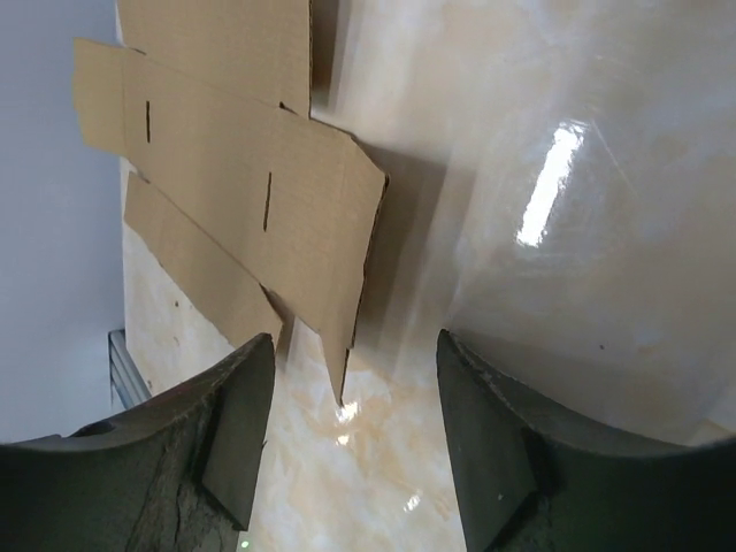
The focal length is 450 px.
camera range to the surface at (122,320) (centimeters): 54.8
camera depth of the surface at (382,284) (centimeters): 17.1
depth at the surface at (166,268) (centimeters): 32.6
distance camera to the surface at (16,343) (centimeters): 48.4
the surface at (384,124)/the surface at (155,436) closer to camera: surface at (155,436)
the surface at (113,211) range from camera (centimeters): 47.4
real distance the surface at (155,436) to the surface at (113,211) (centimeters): 48.0
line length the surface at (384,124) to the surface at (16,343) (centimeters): 52.2
